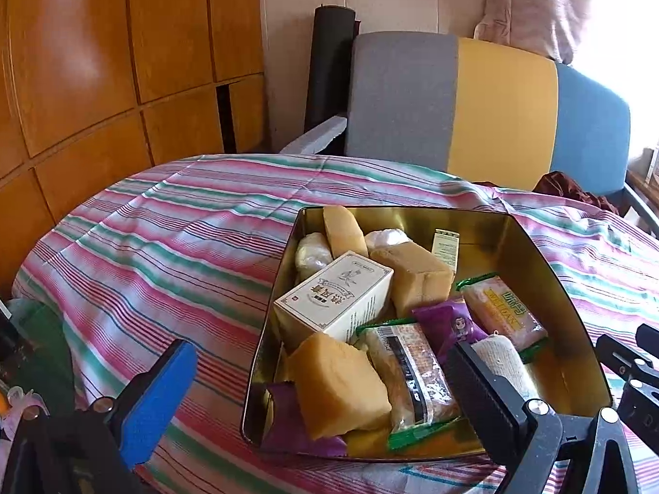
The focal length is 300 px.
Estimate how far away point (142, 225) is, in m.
0.426
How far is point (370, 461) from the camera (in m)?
0.126
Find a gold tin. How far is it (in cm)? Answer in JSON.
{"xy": [527, 272], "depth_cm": 27.7}
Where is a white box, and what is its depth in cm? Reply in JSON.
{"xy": [347, 294], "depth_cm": 22.7}
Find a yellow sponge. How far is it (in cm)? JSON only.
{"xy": [341, 394], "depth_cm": 14.6}
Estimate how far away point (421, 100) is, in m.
0.851
